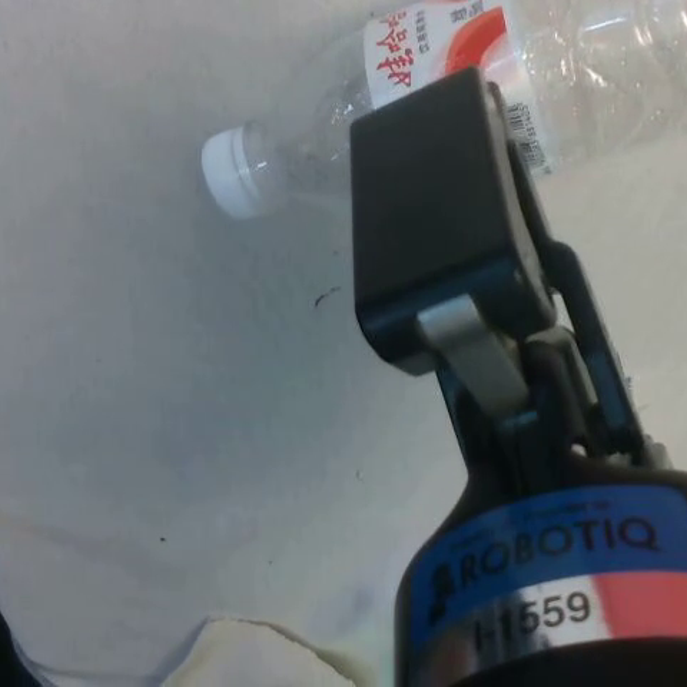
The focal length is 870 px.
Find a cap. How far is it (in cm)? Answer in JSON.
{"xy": [226, 171], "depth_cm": 30.6}
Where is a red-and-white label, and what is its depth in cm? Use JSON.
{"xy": [432, 39], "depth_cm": 26.9}
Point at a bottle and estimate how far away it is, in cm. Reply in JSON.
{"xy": [598, 78], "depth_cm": 26.0}
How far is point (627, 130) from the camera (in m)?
0.274
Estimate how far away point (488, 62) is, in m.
0.261
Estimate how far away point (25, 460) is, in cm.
46.9
